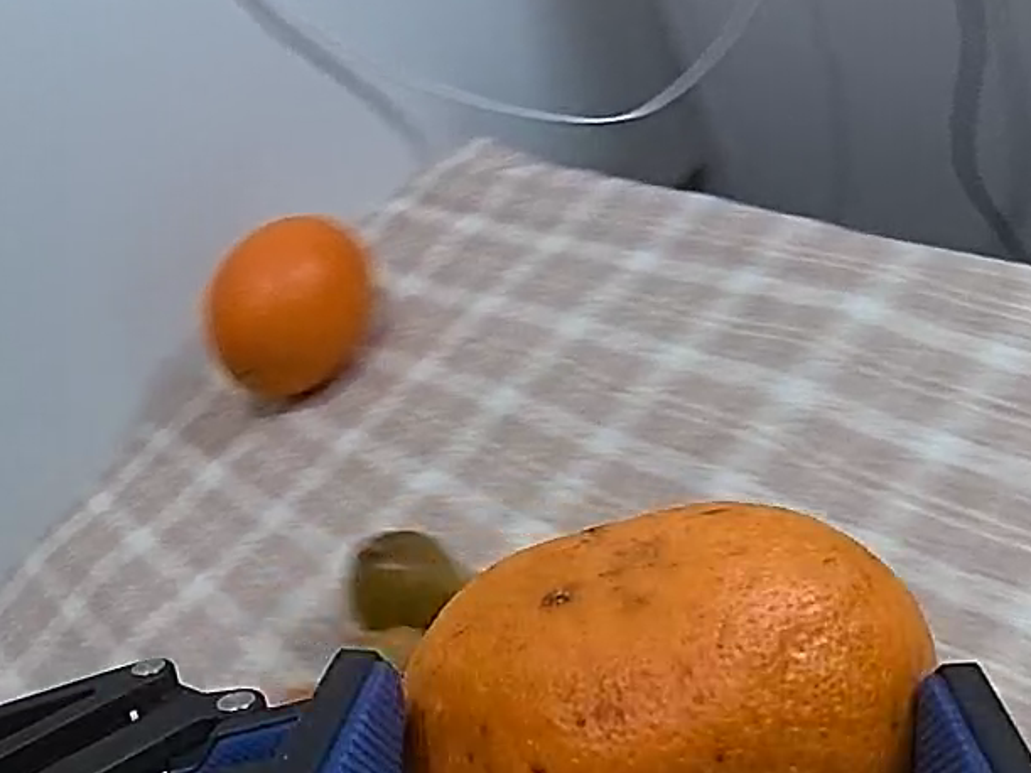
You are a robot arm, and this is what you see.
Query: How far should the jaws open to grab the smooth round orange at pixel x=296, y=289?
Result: About 7.2 cm
